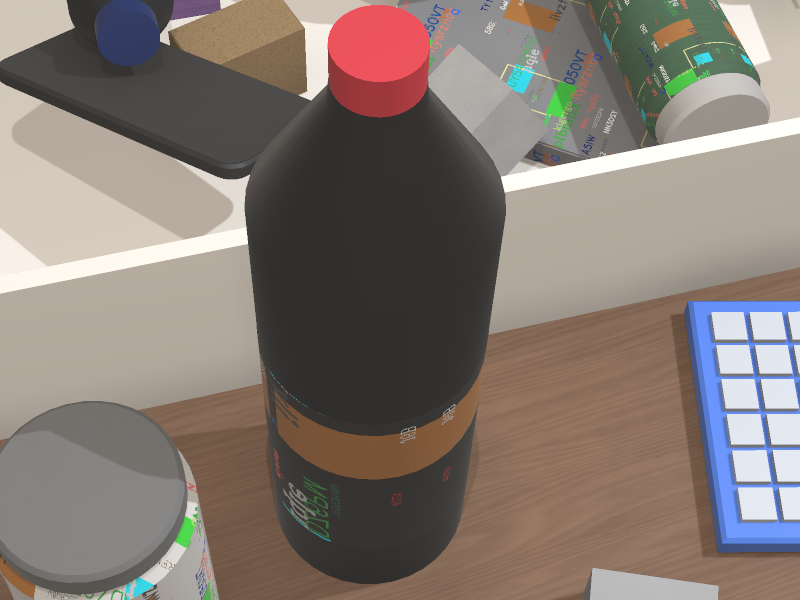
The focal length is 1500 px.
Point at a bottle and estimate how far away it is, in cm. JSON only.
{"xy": [373, 304], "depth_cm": 48.0}
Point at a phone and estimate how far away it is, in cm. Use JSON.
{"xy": [159, 101], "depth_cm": 71.9}
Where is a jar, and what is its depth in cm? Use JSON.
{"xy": [100, 510], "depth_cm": 53.8}
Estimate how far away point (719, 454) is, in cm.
70.2
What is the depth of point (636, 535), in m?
0.694
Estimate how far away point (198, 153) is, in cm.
68.1
